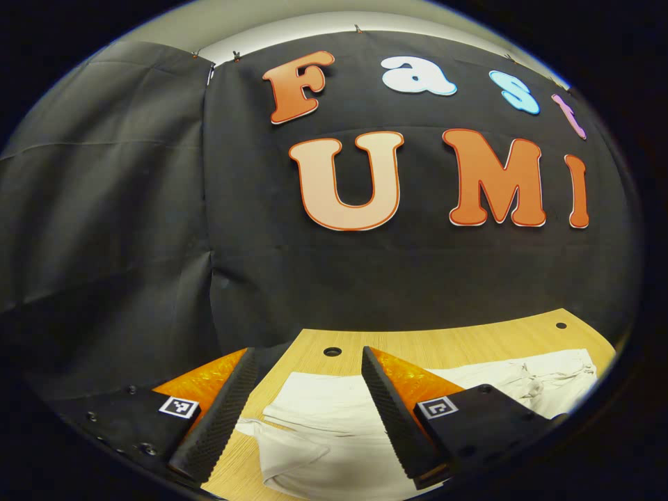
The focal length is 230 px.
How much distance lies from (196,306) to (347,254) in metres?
0.50

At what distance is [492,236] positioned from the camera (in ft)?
1.83

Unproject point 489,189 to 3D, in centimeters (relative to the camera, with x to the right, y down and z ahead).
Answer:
(45.7, -19.9, 51.0)

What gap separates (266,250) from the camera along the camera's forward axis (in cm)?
69.3

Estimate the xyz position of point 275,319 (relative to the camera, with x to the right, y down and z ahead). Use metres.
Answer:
(-0.202, 0.280, 0.736)

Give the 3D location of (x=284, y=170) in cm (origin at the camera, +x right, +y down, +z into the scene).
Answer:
(-15.2, -29.0, 65.0)

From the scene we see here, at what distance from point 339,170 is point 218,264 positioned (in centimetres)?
51.1

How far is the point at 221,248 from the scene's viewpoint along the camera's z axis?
0.65 metres

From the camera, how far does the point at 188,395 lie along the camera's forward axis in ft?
0.22

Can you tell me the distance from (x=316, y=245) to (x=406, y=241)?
10.47 inches

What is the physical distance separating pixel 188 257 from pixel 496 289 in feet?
3.21

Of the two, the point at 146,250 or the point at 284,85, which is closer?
the point at 146,250

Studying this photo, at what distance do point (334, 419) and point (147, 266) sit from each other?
0.62 meters

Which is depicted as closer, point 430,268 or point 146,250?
point 146,250

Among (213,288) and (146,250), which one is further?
(213,288)

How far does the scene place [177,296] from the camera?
0.52m

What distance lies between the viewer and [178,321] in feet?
1.67

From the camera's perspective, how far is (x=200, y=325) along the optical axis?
1.853ft

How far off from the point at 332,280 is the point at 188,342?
0.51 metres

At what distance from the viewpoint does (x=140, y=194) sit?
41.6 centimetres

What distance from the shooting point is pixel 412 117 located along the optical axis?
20.37 inches
